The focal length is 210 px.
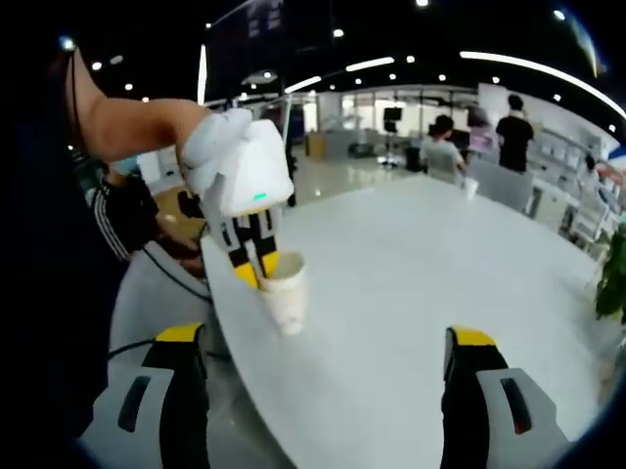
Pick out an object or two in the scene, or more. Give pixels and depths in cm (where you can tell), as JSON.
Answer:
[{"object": "table", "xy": [411, 283], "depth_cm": 38.6}, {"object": "plant", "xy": [611, 269]}, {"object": "small white cup", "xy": [471, 186], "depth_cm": 76.3}]

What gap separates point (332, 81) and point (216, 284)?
19.870 ft

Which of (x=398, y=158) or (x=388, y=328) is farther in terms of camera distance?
(x=398, y=158)

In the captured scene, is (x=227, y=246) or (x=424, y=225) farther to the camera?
(x=424, y=225)

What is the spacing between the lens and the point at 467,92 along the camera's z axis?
10.445 ft

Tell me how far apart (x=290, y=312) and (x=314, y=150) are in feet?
16.93

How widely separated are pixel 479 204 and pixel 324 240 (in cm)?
76.4

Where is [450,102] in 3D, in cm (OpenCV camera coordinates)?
(320.1, -341.5, 364.4)

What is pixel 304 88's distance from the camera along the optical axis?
184.74 inches

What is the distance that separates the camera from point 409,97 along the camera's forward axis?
4168mm

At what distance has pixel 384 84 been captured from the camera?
13.865 feet

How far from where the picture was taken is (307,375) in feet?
0.80

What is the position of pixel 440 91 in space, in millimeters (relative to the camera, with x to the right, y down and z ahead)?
(2988, -3727, 3652)

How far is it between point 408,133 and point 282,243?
5.43 meters

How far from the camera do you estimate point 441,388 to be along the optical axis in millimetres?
197

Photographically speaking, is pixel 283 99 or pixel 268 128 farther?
pixel 283 99

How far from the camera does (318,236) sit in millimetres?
557

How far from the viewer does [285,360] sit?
0.26 m
